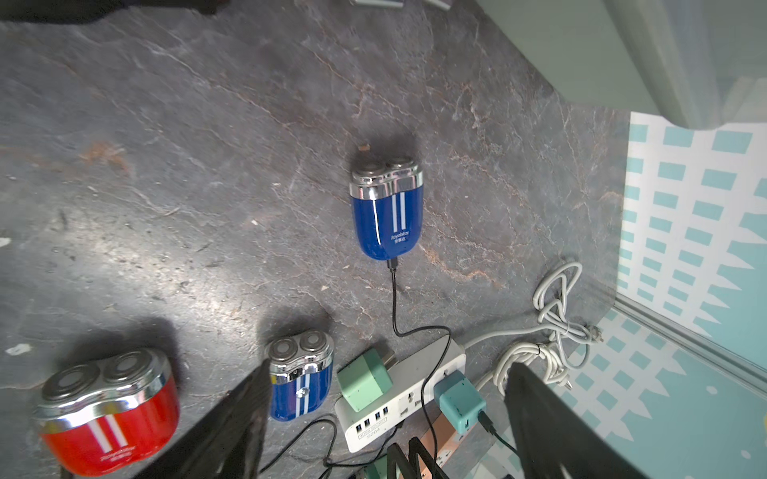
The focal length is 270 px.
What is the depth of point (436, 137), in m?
0.221
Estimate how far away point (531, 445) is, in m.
0.081
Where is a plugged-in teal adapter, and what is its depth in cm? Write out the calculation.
Pixel: (459, 398)
Edges: (443, 414), (476, 389)
Span in pixels = sqrt((476 - 443)^2 + (414 - 389)^2) = 41 px
Physical span ≈ 4.5 cm
Distance = focal length * physical span / span in pixels = 270 * 4.5 / 41 = 29.6 cm
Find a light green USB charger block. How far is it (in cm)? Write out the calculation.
Pixel: (363, 378)
Edges: (351, 362), (377, 398)
Span in pixels = sqrt((377 - 351)^2 + (398 - 362)^2) = 44 px
Physical span ≈ 4.3 cm
Distance = focal length * physical span / span in pixels = 270 * 4.3 / 44 = 26.4 cm
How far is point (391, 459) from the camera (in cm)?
32.2
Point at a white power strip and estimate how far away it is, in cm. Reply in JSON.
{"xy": [366, 424], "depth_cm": 27.7}
